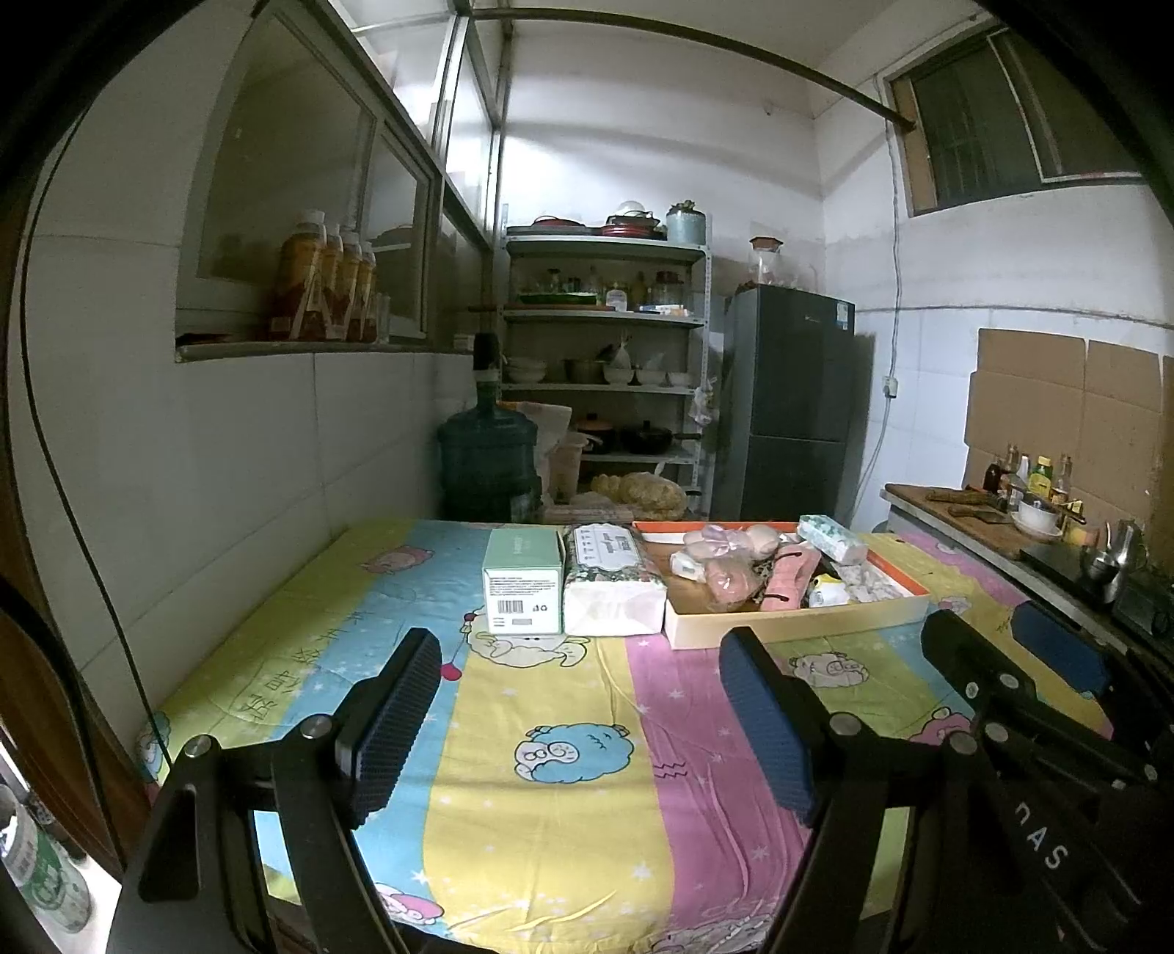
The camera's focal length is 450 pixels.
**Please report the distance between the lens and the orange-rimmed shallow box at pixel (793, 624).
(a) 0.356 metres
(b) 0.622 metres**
a

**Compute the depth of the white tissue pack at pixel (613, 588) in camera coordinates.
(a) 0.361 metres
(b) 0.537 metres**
a

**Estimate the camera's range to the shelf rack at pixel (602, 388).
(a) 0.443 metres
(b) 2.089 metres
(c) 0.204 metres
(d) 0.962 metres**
b

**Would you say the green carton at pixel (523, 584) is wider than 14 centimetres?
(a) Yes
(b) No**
b

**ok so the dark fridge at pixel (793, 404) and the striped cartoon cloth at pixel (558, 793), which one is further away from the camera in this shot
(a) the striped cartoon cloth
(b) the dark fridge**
b

